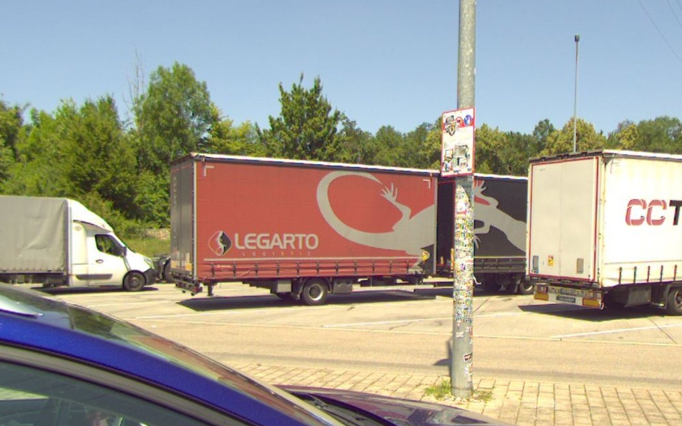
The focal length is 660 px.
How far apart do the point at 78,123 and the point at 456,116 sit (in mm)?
36229

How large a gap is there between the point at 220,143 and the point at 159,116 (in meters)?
4.03

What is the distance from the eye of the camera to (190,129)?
4212 cm

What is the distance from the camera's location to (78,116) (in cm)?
4553

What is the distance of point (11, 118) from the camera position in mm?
46563

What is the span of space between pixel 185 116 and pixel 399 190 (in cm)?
2487

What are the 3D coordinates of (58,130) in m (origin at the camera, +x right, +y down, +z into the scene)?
(-17.62, -4.87, 42.89)

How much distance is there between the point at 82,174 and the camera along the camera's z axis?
123 feet

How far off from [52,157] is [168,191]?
24.3 m

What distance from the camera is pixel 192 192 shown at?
17.6 meters

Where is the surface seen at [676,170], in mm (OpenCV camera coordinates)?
(8722, -1063, 16842)

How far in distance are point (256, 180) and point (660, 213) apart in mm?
10695

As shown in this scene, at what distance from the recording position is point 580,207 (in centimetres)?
1592

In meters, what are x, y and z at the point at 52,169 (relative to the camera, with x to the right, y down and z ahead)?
(-16.61, -2.34, 39.51)

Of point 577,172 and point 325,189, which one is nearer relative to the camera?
point 577,172

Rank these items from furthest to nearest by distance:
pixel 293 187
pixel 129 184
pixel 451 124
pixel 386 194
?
pixel 129 184, pixel 386 194, pixel 293 187, pixel 451 124

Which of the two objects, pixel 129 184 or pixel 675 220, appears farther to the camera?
pixel 129 184

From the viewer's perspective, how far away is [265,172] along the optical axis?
729 inches

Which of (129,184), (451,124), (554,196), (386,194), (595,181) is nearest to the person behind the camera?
(451,124)

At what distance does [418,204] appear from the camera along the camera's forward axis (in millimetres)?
20757

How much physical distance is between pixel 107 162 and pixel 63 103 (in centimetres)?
1108

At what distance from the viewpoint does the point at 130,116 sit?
49751 mm

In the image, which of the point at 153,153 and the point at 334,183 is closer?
the point at 334,183
